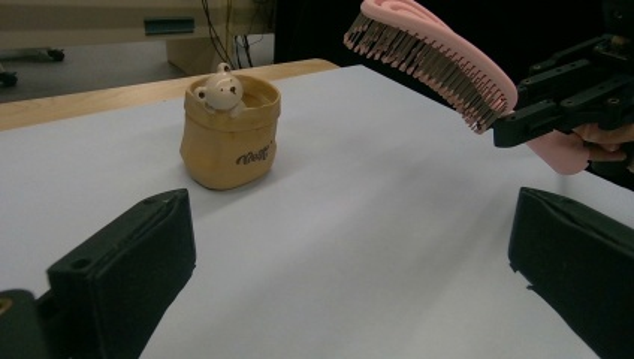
Input: Looking through the camera, how would the pot at (x=229, y=135) have to move, left/right, up/down and forward/back, to end up at the hairbrush at (x=434, y=63)?
Output: Right: 0.138m, then up: 0.035m, then back: 0.059m
Input: Is the width of the pot at (x=229, y=135) larger than 0.031m?
Output: Yes
